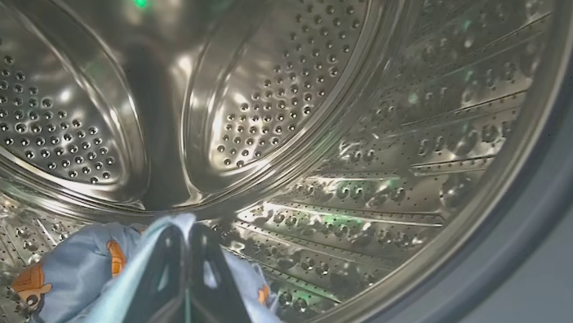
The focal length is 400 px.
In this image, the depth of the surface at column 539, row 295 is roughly 17.9 centimetres.
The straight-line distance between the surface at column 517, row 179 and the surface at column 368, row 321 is 10.9 centimetres.
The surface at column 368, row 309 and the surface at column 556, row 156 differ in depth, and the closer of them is the surface at column 556, row 156.
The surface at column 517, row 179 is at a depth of 18.9 centimetres.
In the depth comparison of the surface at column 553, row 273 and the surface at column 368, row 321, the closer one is the surface at column 553, row 273.
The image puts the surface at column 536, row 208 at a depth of 18.1 centimetres.
